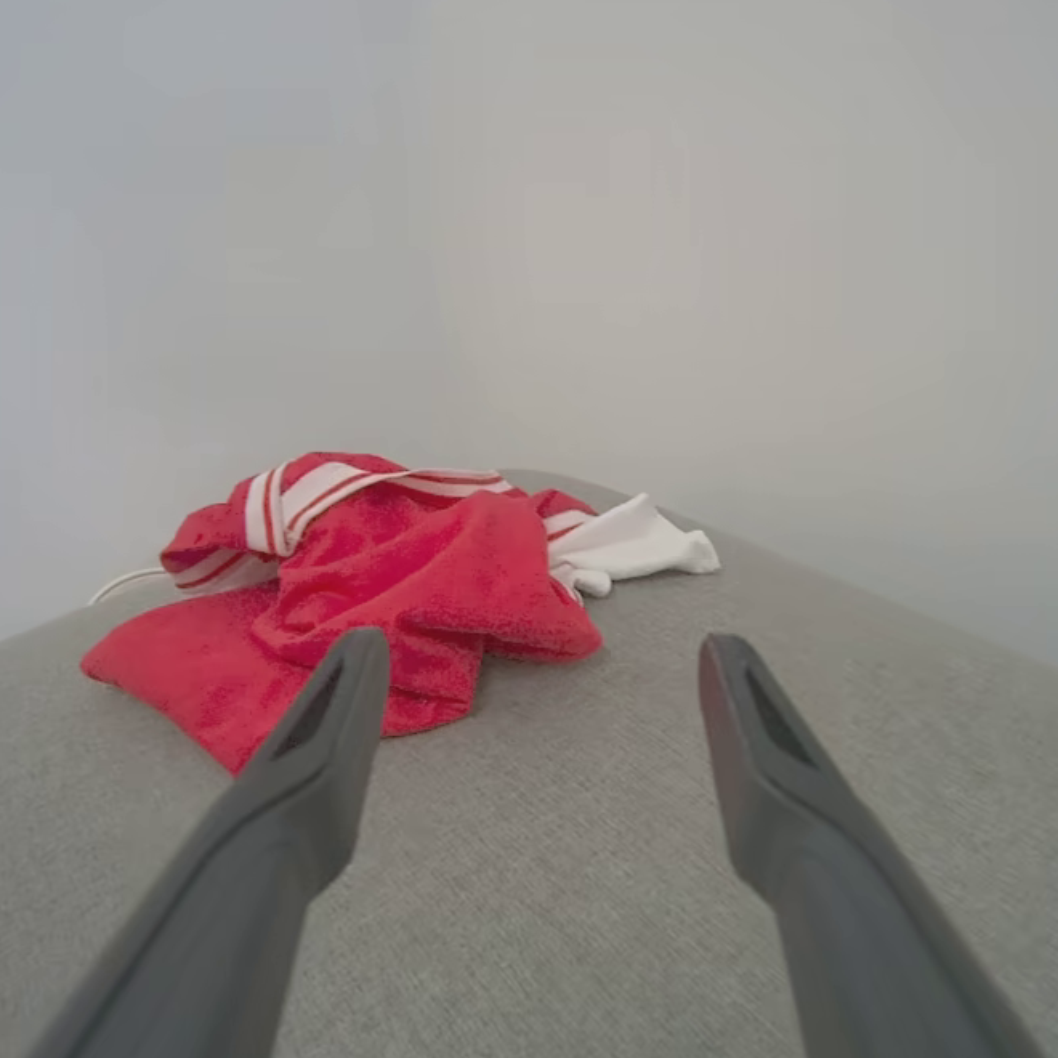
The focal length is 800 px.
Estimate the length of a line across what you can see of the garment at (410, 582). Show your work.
Actual size ≈ 29.3 cm
Edges: (90, 651), (672, 526)
Apparent size = √((672 - 90)² + (651 - 526)²) = 595 px
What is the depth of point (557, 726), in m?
0.31
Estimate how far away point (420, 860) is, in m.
0.26
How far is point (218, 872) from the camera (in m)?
0.07
